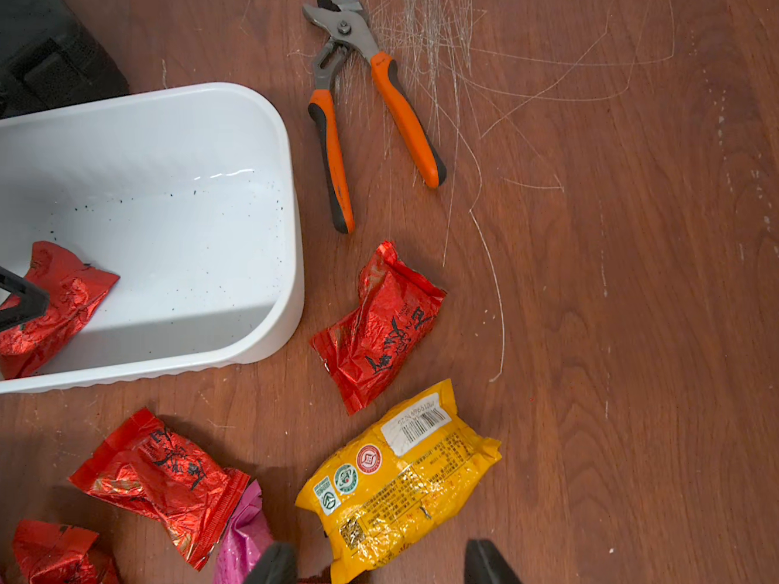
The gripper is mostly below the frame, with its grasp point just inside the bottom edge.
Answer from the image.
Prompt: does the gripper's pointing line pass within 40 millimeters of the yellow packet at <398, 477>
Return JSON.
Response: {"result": false}

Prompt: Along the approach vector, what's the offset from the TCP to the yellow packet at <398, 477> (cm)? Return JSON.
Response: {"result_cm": 10.5}

